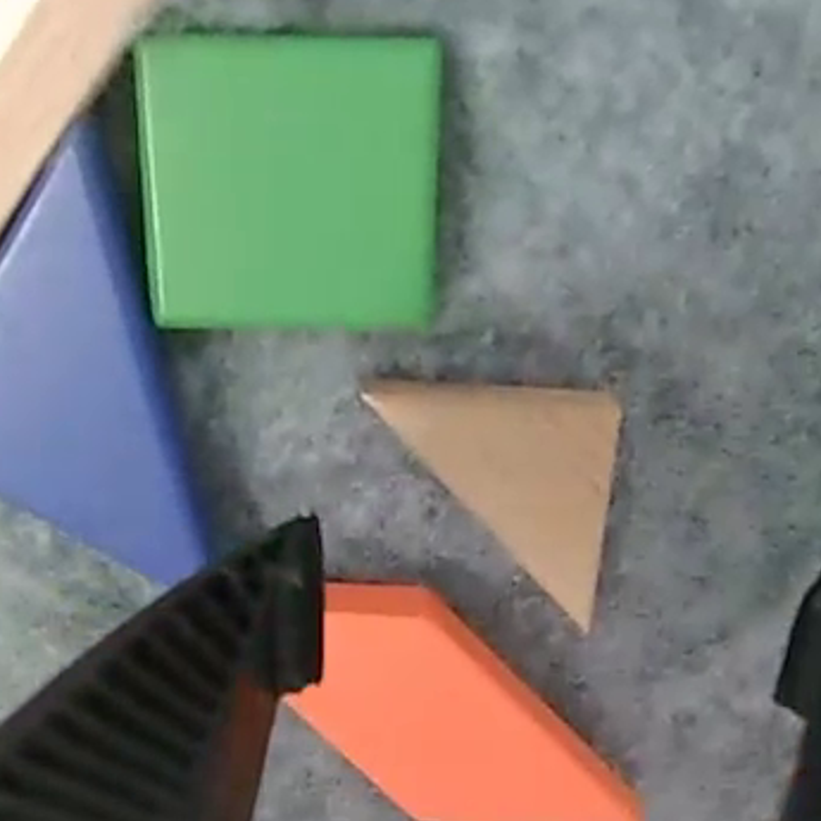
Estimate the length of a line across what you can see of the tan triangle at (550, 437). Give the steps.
True size ~ 2.5 cm
Opposite edges: (471, 513), (602, 388)
Size in pixels = sqrt((602 - 471)**2 + (513 - 388)**2) = 181 px
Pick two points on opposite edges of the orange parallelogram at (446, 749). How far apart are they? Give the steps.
True size ~ 2.7 cm
Opposite edges: (395, 804), (515, 675)
Size in pixels = sqrt((515 - 395)**2 + (804 - 675)**2) = 176 px
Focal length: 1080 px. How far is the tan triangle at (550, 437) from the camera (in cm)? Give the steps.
Distance = focal length * true size / size in pixels = 1080 * 2.5 / 181 = 14.9 cm
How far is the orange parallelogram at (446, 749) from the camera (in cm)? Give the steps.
Distance = focal length * true size / size in pixels = 1080 * 2.7 / 176 = 16.6 cm
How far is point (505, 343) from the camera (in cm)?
14.4
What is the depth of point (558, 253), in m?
0.139
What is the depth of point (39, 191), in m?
0.129
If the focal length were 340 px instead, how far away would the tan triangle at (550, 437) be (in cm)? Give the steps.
Distance = focal length * true size / size in pixels = 340 * 2.5 / 181 = 4.7 cm
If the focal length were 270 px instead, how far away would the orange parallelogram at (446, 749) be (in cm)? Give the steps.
Distance = focal length * true size / size in pixels = 270 * 2.7 / 176 = 4.1 cm
